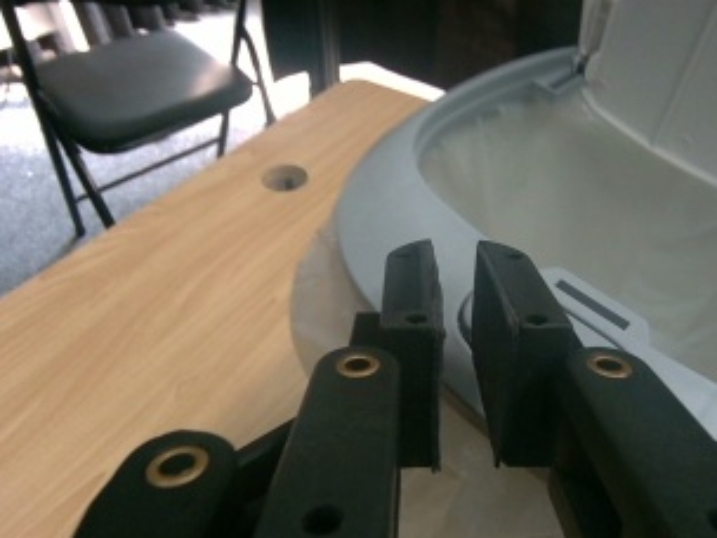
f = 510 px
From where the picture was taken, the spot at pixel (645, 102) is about 20.7 centimeters away.
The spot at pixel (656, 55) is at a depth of 19.5 centimeters.
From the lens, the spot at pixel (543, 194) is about 23.8 centimeters away.
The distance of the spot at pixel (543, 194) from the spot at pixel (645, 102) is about 5.8 centimeters.
